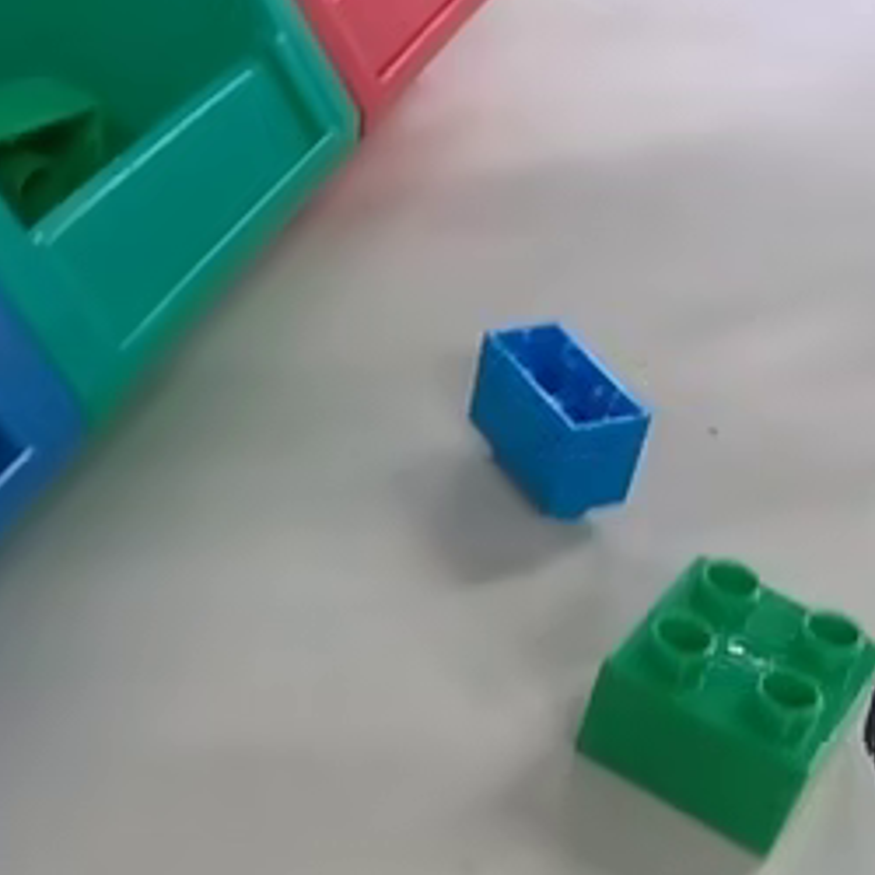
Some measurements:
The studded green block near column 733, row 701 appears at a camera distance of 0.193 metres.
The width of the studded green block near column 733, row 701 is 0.030 metres.
